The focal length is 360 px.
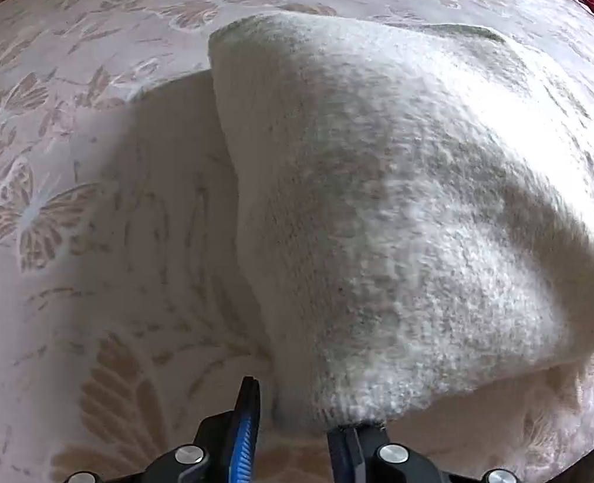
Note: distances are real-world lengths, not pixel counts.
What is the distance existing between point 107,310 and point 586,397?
0.929 feet

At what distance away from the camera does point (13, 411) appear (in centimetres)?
13.2

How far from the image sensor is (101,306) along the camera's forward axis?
167 millimetres

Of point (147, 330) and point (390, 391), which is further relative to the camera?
point (147, 330)

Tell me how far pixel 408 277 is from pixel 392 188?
0.029 meters

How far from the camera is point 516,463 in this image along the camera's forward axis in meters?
0.137

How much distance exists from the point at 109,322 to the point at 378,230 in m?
0.139

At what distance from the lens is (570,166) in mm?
143

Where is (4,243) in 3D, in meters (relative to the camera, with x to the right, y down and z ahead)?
(-0.196, -0.007, 0.185)

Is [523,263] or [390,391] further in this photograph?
[523,263]

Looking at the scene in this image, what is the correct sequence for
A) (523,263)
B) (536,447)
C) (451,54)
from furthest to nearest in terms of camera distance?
(451,54) → (536,447) → (523,263)

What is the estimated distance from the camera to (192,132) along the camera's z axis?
0.232 meters

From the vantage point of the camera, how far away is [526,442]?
142 millimetres

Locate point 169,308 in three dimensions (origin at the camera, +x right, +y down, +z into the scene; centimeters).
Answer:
(-6.3, 3.2, 16.8)

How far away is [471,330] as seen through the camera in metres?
0.107

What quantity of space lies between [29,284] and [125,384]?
0.305 feet

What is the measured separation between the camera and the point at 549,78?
180 millimetres
